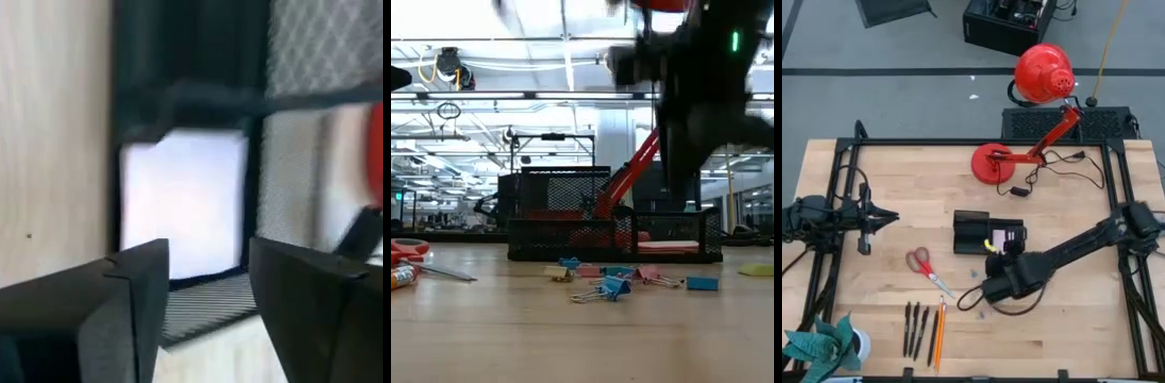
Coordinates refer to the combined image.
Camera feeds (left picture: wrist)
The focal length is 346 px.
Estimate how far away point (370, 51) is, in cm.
31.0
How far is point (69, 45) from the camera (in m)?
0.156
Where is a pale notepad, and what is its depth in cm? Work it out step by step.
Position in the image: (184, 202)
Opposite edges: (184, 130), (184, 278)
Span in pixels = 278 - 130 = 148 px
Actual span ≈ 9.1 cm
Depth = focal length · actual span / span in pixels = 346 · 9.1 / 148 = 21.3 cm
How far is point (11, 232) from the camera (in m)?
0.153
